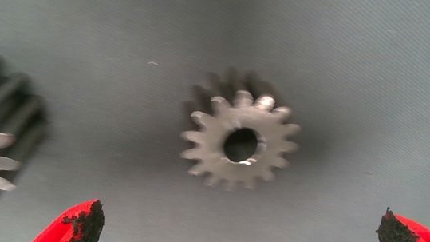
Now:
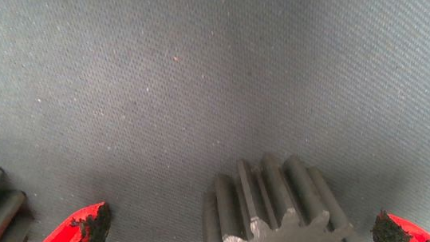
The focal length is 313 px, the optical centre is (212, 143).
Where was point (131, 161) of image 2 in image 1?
[127, 71]
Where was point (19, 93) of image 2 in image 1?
[44, 9]
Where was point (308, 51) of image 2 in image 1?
out of view
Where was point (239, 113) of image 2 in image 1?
[209, 32]
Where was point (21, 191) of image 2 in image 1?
[41, 96]
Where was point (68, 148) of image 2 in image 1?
[79, 59]
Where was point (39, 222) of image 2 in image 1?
[52, 124]
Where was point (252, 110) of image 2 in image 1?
[219, 30]
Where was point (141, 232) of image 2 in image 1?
[134, 136]
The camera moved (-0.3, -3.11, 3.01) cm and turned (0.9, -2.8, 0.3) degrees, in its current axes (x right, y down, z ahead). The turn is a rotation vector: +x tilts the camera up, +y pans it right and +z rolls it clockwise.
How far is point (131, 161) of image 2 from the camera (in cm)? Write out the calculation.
Same point in image 1: (127, 71)
Lens distortion: small
Corrected for the turn = (127, 71) rotated by (-0.9, 2.8, -0.3) degrees = (143, 77)
Shift in y = 77 - 161 = -84 px
Pixels from centre = 77 - 143 = -66 px
Depth = (focal length × move down - pixels from centre × move ahead) / shift = (313 × (-3.11) - (-66) × 3.01) / (-84) = (-973.43 - (-198.66)) / (-84) = -774.77 / (-84) = 9.2 cm
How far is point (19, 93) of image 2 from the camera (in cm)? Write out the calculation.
Same point in image 1: (44, 9)
Lens distortion: small
Corrected for the turn = (44, 9) rotated by (-0.9, 2.8, -0.3) degrees = (64, 19)
Shift in y = 19 - 93 = -74 px
Pixels from centre = 19 - 143 = -124 px
Depth = (focal length × move down - pixels from centre × move ahead) / shift = (313 × (-3.11) - (-124) × 3.01) / (-74) = (-973.43 - (-373.24)) / (-74) = -600.19 / (-74) = 8.1 cm
